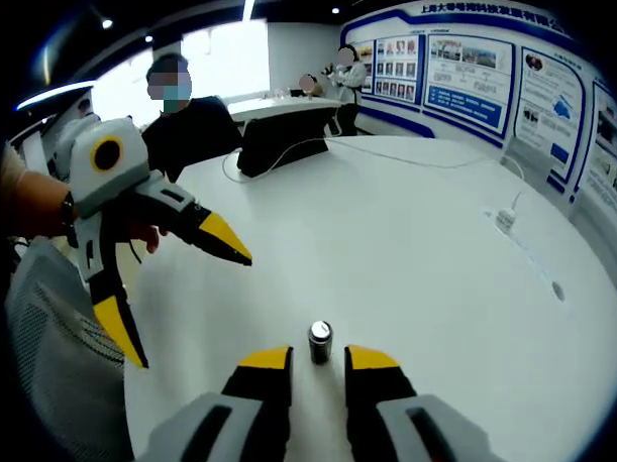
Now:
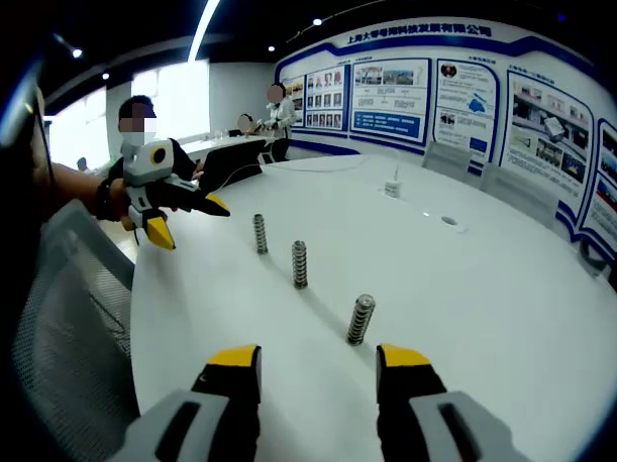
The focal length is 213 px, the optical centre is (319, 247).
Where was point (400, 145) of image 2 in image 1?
[477, 132]
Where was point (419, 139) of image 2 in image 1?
[499, 130]
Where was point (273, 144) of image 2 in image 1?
[339, 109]
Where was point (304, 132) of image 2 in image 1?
[373, 99]
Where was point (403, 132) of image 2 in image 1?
[482, 118]
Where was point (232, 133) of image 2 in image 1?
[294, 93]
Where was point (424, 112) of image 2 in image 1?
[506, 101]
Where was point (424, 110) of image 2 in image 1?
[506, 99]
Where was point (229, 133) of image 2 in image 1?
[291, 93]
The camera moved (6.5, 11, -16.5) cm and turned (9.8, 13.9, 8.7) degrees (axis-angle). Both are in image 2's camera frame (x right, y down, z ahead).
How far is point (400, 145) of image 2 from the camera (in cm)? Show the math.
Match in image 1: (477, 132)
Lens distortion: too large to triangulate
Depth ≈ 214.6 cm
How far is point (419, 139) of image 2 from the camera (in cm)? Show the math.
Match in image 1: (499, 130)
Lens distortion: too large to triangulate
Depth ≈ 191.1 cm
